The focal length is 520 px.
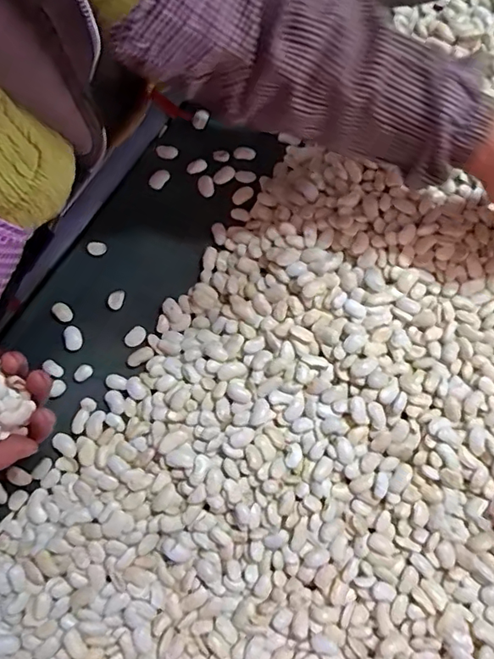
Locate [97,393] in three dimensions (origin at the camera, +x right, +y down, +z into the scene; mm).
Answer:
(-125, 53, 436)

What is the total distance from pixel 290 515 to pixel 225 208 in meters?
0.265

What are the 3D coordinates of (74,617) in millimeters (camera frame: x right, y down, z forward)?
(-128, 213, 389)

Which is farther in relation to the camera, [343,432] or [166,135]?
[166,135]

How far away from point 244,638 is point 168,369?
0.710ft

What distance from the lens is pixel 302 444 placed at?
416mm

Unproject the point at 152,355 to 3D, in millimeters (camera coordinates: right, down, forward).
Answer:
(-79, 22, 440)

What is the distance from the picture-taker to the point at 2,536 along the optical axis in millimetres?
409

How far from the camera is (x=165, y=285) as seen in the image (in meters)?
0.453

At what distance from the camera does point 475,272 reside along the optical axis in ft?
1.475

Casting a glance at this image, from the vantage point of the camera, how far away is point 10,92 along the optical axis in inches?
8.95

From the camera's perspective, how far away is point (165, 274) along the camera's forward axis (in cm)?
45.3

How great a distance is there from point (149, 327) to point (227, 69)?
0.214 meters

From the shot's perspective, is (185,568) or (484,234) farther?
(484,234)

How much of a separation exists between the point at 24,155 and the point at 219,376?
0.233 metres

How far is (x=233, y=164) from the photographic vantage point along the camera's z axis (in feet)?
1.545

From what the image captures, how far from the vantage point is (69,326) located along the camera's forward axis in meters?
0.441

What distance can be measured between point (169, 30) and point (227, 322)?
0.722 feet

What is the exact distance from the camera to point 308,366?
42.3cm

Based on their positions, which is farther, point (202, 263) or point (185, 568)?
point (202, 263)

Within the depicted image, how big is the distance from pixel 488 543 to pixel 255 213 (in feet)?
1.068
